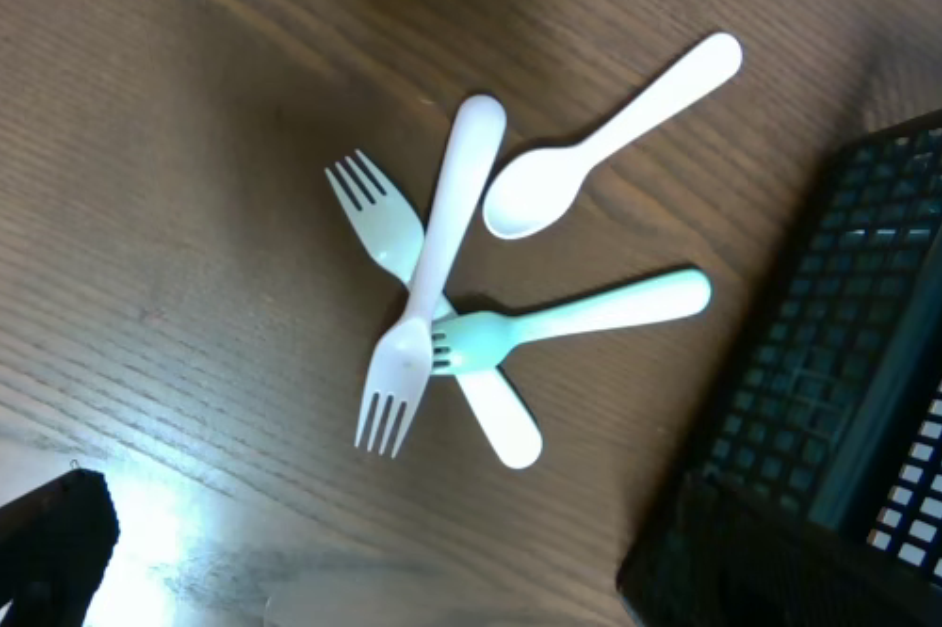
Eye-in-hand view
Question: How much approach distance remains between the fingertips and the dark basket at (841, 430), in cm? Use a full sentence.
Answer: The forward distance from the fingertips along the gripper's axis to the dark basket at (841, 430) is 11.0cm.

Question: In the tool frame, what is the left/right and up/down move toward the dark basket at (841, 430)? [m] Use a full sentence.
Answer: To center the dark basket at (841, 430) on the tool axis, the gripper moves 0.170m to the right and 0.075m down.

